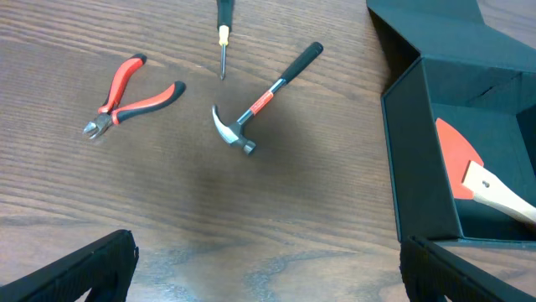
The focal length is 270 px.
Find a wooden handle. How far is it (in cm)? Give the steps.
Pixel: (494, 194)
Edge pixels: (493, 207), (507, 186)
Apparent size = √((507 - 493)² + (207 - 186)²) = 25 px
Physical size ≈ 2.8 cm
Depth = focal length · physical size / apparent size = 270 · 2.8 / 25 = 30.2 cm
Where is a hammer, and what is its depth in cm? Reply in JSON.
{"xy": [231, 132], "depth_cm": 28.8}
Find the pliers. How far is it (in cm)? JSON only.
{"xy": [112, 116], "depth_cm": 27.7}
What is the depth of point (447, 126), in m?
0.342
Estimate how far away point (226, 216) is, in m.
0.268
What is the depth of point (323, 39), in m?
0.370
